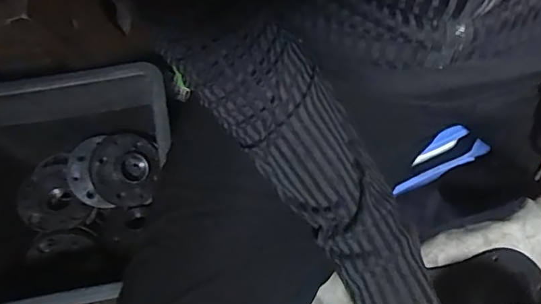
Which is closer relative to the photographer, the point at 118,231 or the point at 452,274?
the point at 452,274

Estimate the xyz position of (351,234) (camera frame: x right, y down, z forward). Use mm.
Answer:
(58, 58, 349)

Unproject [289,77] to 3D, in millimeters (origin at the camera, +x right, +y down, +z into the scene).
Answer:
(14, -53, 358)

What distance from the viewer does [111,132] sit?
69.0cm

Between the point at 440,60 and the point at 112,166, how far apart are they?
46.4 centimetres

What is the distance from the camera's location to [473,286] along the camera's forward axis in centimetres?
46.8

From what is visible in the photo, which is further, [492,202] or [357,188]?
[492,202]

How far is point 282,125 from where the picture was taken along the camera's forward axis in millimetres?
353

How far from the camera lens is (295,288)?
40.5cm

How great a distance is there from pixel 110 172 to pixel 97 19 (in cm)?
19.6

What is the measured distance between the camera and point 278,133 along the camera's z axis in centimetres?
35.4

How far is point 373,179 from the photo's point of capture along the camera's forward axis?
0.360 m

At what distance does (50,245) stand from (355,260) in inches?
18.13

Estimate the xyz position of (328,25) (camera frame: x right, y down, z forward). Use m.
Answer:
(0.042, -0.090, 0.361)

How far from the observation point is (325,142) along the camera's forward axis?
1.174 ft

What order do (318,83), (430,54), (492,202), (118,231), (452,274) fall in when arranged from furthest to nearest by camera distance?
1. (492,202)
2. (118,231)
3. (452,274)
4. (318,83)
5. (430,54)

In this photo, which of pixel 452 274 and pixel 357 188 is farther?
pixel 452 274

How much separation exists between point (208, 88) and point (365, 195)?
13.4 centimetres

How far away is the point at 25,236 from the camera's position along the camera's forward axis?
655 millimetres

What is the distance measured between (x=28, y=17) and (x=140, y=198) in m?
0.260

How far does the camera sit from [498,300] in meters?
0.460

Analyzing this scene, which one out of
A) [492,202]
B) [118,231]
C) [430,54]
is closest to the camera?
[430,54]

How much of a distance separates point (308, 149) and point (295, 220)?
7.2cm
